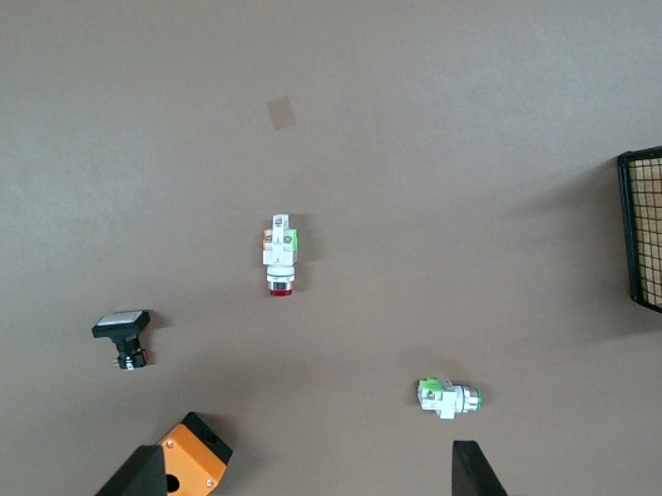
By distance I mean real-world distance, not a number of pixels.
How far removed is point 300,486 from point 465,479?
48.1cm

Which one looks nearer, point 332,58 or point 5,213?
point 332,58

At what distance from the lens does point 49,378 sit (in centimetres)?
55.3

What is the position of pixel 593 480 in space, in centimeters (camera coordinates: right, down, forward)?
(30.0, 26.5, 53.0)

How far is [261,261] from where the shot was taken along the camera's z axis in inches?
20.57

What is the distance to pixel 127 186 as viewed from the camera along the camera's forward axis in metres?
0.521

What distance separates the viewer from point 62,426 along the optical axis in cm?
55.9

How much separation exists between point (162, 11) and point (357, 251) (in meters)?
0.311

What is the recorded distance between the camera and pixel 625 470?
0.527 meters

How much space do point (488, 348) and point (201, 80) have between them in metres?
0.413

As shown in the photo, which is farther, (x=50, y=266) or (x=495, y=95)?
(x=50, y=266)

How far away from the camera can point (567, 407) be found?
1.712ft

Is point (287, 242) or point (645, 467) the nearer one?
point (287, 242)

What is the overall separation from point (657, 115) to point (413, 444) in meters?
0.429

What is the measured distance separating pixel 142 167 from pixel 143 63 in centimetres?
10.4

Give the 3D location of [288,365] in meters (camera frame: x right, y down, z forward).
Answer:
(-0.046, 0.130, 0.534)

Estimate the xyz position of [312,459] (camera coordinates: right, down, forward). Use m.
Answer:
(-0.021, 0.243, 0.546)

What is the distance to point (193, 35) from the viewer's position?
1.639ft

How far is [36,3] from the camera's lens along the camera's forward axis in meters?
0.505

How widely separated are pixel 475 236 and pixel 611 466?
1.013 feet

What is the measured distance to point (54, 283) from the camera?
539 millimetres
